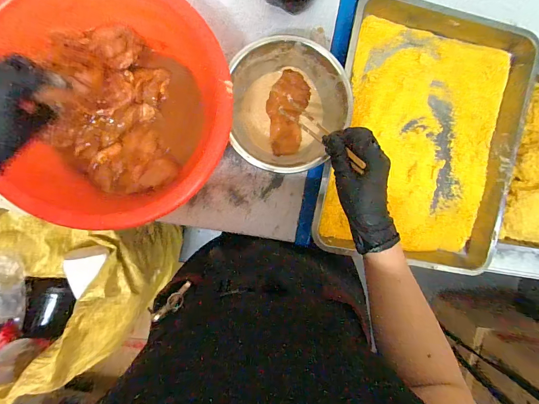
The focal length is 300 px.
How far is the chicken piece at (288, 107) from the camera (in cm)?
51.8
